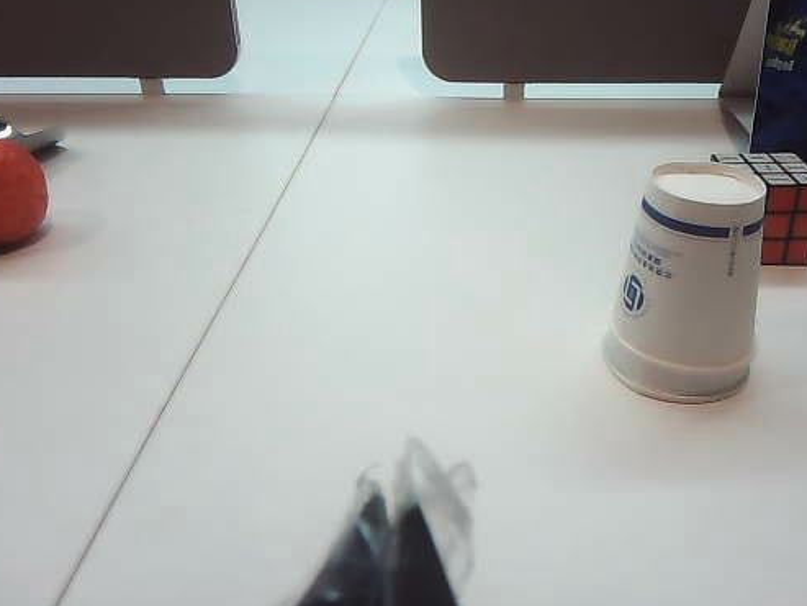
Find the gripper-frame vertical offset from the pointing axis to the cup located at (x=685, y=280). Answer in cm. 11 down
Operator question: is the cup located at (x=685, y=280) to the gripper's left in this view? no
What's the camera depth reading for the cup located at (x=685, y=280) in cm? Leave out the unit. 34
